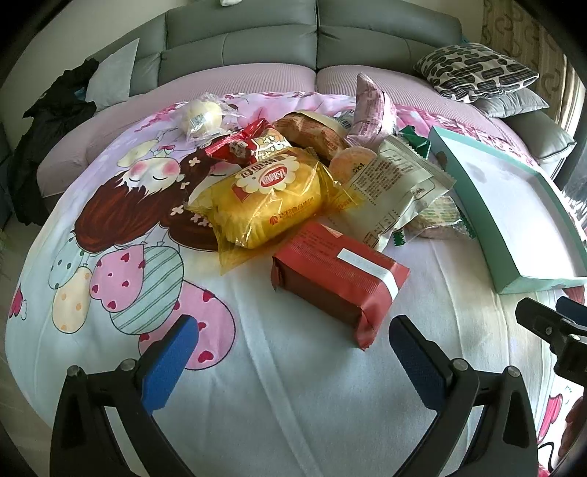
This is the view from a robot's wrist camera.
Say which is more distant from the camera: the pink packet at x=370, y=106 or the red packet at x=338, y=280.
the pink packet
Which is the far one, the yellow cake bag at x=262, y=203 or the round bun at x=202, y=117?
the round bun
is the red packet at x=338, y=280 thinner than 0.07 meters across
yes
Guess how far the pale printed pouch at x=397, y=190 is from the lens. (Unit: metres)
~0.128 meters
